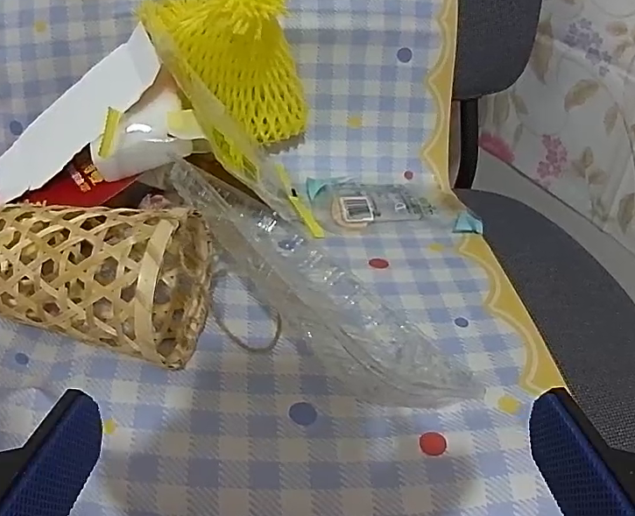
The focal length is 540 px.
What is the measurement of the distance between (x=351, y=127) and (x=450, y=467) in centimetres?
34.6

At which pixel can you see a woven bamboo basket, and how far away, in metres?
(97,274), 0.253 metres

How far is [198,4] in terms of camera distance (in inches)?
16.05

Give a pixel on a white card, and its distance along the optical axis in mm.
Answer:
(72, 121), 367 mm

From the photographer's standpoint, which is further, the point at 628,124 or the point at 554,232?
the point at 628,124

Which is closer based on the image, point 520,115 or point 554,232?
point 554,232

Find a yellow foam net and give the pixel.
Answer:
(236, 59)

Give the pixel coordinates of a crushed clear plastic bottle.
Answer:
[335, 296]

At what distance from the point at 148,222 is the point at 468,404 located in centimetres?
20.7

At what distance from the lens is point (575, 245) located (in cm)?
44.1

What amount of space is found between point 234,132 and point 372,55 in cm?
16.1

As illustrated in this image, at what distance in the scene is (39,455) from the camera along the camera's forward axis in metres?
0.081

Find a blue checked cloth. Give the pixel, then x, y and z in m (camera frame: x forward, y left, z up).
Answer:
(309, 464), at (0.264, 0.004, -0.106)

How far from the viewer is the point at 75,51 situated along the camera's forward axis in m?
0.414

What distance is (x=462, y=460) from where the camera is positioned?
0.272 meters

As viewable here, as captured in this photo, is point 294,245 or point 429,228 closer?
point 294,245

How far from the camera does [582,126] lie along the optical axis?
571 millimetres

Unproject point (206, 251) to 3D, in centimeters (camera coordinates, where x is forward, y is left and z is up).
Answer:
(32.5, 6.8, 0.4)

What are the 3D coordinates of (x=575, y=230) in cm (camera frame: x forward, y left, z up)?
(62.0, -32.1, 3.3)

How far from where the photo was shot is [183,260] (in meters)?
0.286

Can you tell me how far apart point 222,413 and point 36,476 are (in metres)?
0.209

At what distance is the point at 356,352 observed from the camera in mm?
332
